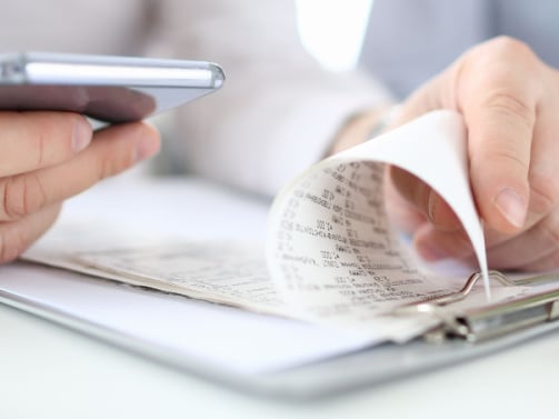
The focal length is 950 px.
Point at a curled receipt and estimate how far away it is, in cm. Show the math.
Pixel: (313, 243)
Endpoints: (25, 256), (473, 215)
Span in the image = sqrt((473 - 25)^2 + (256 - 215)^2) = 450 px
Real span ≈ 18.8 cm
Depth = focal length * real span / span in the image = 950 * 18.8 / 450 = 39.7 cm
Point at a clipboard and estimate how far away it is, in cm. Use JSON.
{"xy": [369, 358], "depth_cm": 31.1}
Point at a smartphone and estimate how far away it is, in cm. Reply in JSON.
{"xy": [83, 85], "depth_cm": 33.2}
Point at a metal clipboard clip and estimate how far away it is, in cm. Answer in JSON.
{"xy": [521, 305], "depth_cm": 35.4}
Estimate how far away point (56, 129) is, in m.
0.392
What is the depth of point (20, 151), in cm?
38.7
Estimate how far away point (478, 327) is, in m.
0.334
